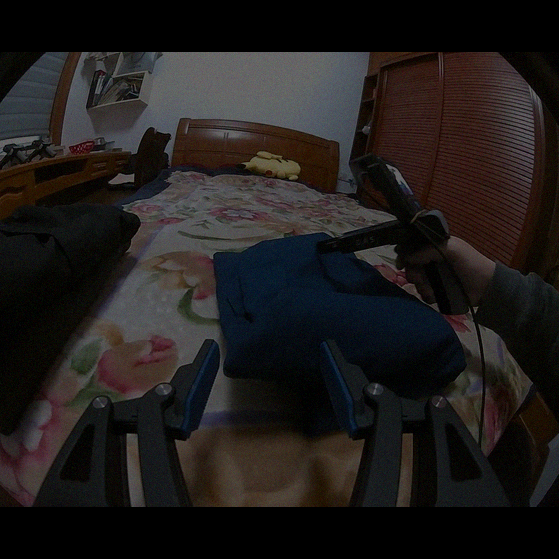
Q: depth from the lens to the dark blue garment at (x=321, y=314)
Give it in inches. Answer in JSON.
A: {"result_in": 5}
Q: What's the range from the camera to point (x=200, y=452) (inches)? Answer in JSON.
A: {"result_in": 4}
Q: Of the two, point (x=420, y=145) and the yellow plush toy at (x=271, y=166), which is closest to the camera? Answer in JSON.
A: {"result": "point (x=420, y=145)"}
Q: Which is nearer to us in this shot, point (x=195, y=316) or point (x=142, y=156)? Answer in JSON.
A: {"result": "point (x=195, y=316)"}
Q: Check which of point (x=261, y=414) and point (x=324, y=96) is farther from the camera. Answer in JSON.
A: {"result": "point (x=324, y=96)"}
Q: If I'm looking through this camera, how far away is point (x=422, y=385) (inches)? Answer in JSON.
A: {"result_in": 6}
